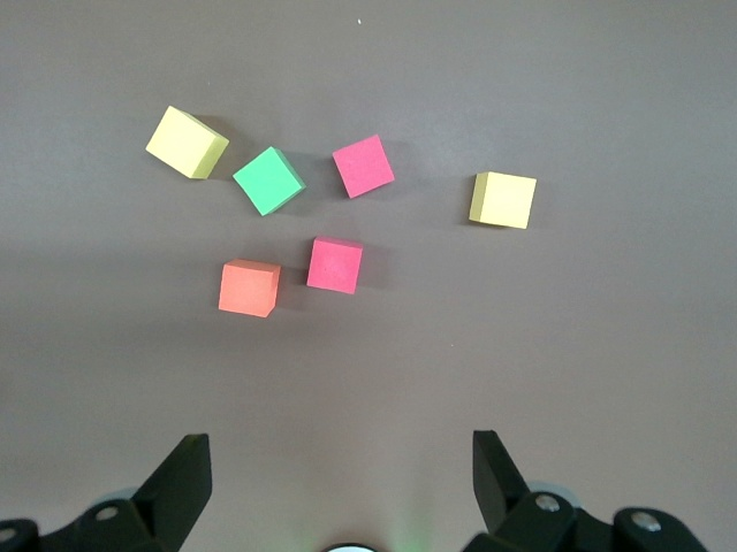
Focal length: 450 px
Which is closer to where the photo was taken from, the spot at pixel (171, 469) or the spot at pixel (374, 317)? the spot at pixel (171, 469)
So how far away from us is the spot at pixel (290, 275) in this picture? 62.5 centimetres
So how far away from us is the spot at pixel (618, 361) in this picture? 65.7 centimetres
Compute the depth of the spot at pixel (323, 303) in camera coordinates. 63.3 centimetres
